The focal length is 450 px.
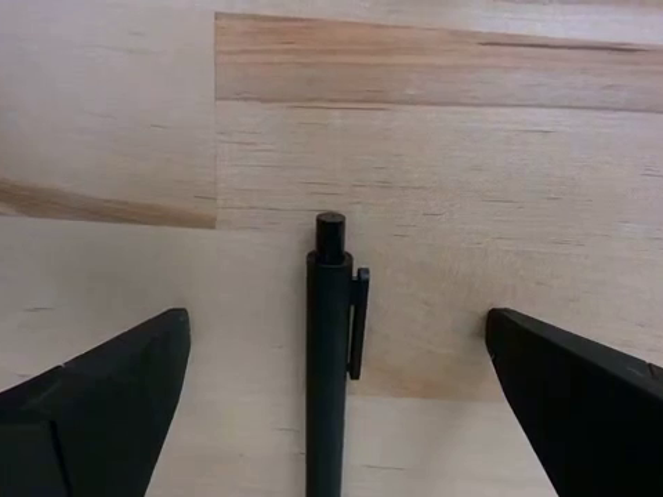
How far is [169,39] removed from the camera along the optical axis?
0.087 m

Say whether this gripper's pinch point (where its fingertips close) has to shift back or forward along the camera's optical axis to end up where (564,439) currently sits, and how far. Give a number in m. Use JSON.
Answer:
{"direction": "back", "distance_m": 0.026}

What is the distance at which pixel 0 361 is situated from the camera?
4.49 inches

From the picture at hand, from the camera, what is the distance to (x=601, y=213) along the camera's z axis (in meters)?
0.103

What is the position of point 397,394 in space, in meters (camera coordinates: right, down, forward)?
(0.018, 0.039, 0.121)

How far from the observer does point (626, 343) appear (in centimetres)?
11.7

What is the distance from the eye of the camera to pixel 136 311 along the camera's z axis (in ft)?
0.360

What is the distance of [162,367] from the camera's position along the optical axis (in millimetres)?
86

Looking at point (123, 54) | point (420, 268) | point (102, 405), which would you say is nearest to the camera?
point (102, 405)

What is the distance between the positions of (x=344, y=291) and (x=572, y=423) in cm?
5.0

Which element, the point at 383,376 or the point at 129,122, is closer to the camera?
the point at 129,122

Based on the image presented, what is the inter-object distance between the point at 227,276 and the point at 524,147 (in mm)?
73

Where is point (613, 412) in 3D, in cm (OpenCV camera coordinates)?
(4.5, 2.6, 7.2)

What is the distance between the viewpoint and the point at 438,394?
0.399ft

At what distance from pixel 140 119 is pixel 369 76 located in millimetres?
48

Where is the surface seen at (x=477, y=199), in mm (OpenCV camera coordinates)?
(32, -11, 101)

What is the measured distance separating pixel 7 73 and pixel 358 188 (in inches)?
3.02

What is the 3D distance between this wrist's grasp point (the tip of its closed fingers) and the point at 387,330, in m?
0.010

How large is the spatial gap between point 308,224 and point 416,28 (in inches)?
1.79

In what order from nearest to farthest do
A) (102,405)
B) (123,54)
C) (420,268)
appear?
1. (102,405)
2. (123,54)
3. (420,268)

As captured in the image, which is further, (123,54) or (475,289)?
(475,289)

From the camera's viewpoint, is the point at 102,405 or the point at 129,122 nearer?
the point at 102,405

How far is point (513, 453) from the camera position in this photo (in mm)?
131

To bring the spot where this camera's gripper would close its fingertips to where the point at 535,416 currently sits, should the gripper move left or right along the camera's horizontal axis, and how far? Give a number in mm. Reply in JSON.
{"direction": "right", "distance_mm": 37}

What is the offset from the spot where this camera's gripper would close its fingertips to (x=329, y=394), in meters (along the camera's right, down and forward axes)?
(-0.005, 0.017, 0.004)

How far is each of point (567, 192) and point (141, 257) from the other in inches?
3.87

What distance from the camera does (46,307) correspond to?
109 mm
